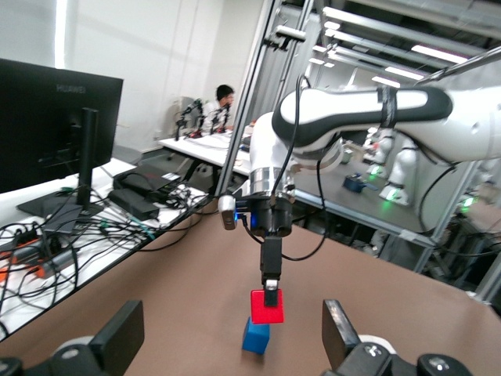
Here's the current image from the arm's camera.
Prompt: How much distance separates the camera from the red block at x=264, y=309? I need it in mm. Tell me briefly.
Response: Approximately 537 mm.

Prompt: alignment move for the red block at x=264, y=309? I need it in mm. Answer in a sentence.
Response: Shift it 31 mm to the right and 180 mm down.

